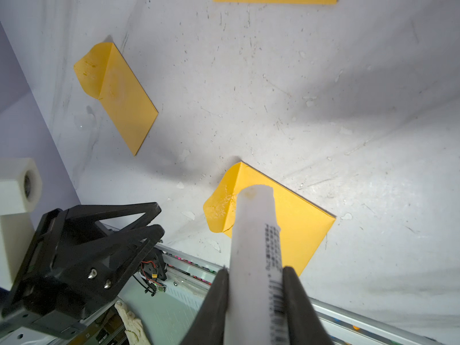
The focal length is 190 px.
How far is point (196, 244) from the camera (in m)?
0.320
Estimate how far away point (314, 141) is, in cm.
17.2
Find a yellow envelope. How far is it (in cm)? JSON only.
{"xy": [106, 78], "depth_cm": 29.7}
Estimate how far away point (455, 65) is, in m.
0.116
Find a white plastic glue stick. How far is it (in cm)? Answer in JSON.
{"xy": [256, 316], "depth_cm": 6.6}
